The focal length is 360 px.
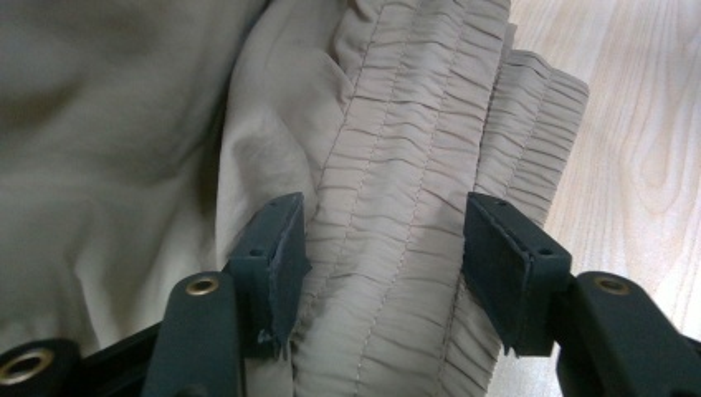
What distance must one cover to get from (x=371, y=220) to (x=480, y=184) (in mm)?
43

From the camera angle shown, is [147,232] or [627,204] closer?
[147,232]

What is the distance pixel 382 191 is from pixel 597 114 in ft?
0.401

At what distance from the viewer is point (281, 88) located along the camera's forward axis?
0.131 meters

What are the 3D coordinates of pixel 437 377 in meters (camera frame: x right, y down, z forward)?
(0.022, 0.045, 0.089)

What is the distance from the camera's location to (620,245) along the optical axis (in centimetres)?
13.4

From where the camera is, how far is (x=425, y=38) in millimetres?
154

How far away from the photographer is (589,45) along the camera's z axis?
0.192 m

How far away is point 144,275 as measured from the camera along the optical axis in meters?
0.106

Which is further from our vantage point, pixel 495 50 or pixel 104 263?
pixel 495 50

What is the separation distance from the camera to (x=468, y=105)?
0.138m

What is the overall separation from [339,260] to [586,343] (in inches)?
2.51

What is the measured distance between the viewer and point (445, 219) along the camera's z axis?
112 millimetres

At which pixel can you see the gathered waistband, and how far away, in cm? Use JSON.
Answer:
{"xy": [397, 191], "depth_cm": 11.8}

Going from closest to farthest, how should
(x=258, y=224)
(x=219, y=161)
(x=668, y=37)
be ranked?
1. (x=258, y=224)
2. (x=219, y=161)
3. (x=668, y=37)

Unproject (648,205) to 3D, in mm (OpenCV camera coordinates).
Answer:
(121, 3, 143)

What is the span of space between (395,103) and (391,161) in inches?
1.16

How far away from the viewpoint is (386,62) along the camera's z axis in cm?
15.4
